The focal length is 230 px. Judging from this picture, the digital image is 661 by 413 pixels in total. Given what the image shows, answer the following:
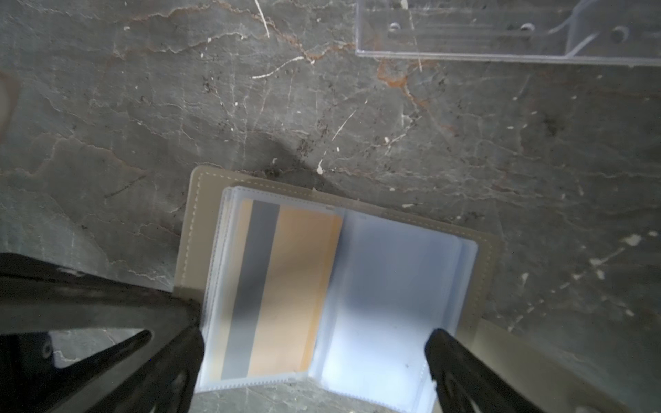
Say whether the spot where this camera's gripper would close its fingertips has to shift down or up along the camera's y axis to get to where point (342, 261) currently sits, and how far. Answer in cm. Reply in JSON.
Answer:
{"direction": "up", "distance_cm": 2.2}

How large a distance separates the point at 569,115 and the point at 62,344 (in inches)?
13.99

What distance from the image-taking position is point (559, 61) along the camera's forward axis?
11.1cm

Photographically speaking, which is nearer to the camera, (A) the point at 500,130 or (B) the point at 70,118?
(A) the point at 500,130

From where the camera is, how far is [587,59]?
109 millimetres

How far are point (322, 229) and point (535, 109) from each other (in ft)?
0.394

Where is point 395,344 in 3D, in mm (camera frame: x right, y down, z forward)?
(42, 71, 127)

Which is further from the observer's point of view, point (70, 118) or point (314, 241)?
point (70, 118)

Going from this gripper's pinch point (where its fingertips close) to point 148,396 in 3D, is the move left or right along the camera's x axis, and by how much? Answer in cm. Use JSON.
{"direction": "left", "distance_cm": 4.9}

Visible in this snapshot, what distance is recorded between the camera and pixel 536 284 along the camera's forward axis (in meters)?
0.119

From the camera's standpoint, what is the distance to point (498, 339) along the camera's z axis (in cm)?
12.3

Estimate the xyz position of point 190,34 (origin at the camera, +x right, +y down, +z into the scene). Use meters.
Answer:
(-0.080, -0.101, 0.145)

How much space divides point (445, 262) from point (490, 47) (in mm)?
105

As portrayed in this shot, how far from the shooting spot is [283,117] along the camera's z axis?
137 mm

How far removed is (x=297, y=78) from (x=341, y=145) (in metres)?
0.045

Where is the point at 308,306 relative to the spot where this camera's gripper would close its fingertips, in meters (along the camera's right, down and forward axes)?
(-0.006, 0.000, 0.030)

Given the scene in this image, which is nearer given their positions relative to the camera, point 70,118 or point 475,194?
point 475,194

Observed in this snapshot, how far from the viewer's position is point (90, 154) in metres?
0.164

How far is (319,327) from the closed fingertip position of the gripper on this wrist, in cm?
3.8

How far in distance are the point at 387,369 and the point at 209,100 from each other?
18.1 cm

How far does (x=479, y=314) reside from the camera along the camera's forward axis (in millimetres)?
124

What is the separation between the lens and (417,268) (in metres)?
0.126

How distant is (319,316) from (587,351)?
0.136m

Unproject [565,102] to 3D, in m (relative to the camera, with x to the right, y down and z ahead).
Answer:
(0.120, -0.047, 0.112)

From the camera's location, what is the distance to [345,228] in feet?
0.425
